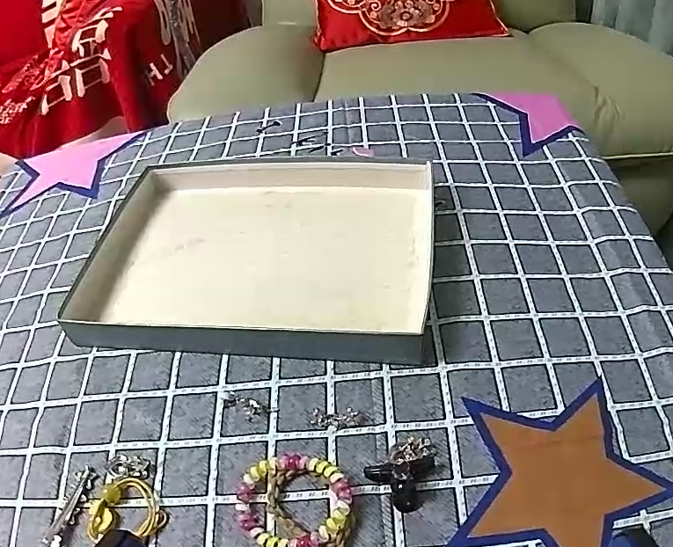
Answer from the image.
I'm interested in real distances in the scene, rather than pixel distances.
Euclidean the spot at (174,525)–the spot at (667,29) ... 127.7 cm
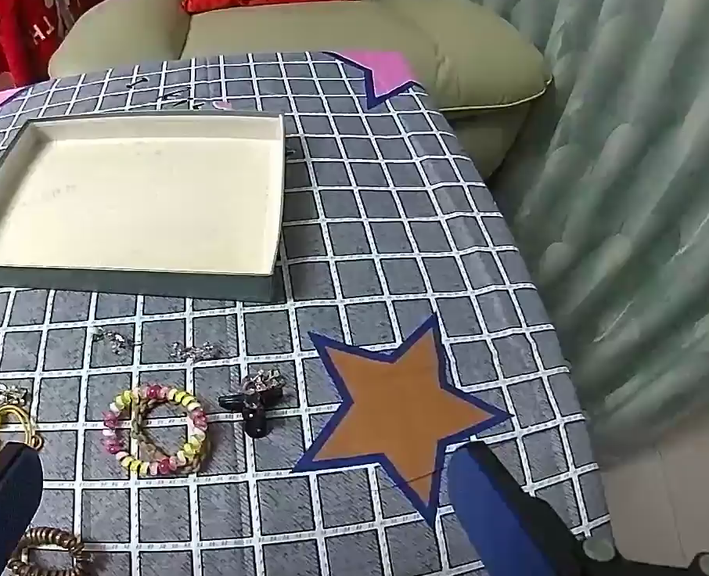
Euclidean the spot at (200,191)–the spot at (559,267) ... 79.2 cm
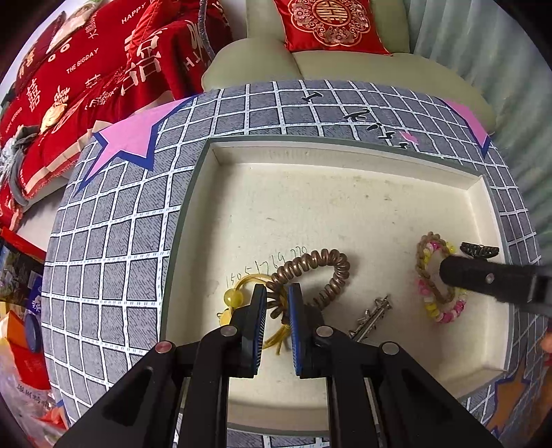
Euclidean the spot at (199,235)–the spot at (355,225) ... 12.2 cm
